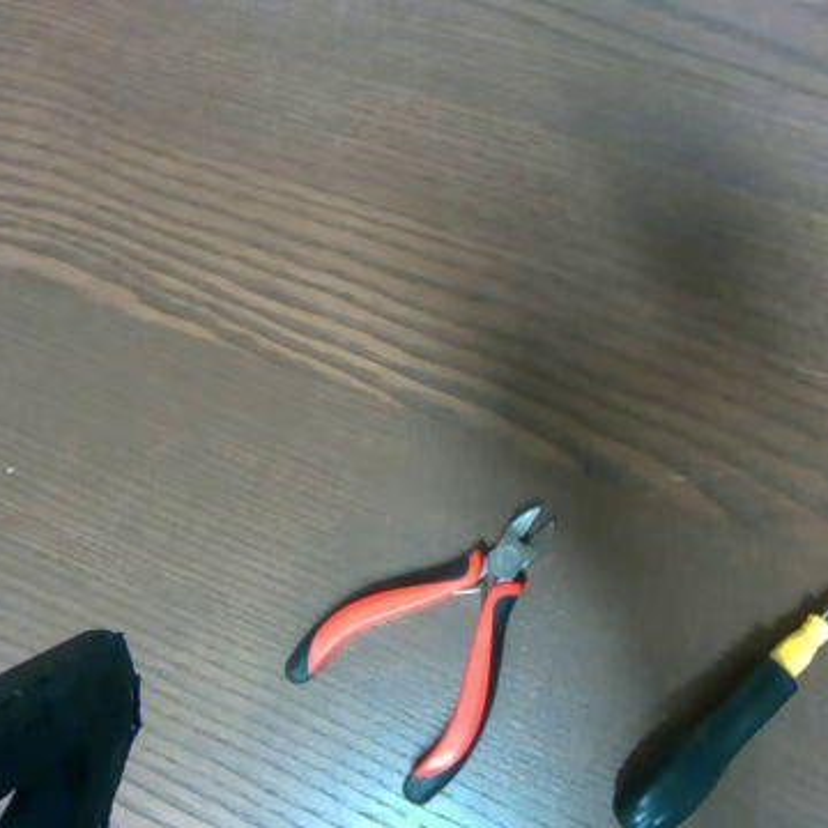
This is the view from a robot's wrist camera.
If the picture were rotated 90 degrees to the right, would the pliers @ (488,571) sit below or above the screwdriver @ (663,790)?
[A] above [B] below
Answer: A
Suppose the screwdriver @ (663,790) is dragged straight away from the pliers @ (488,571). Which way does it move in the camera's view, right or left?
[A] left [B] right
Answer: B
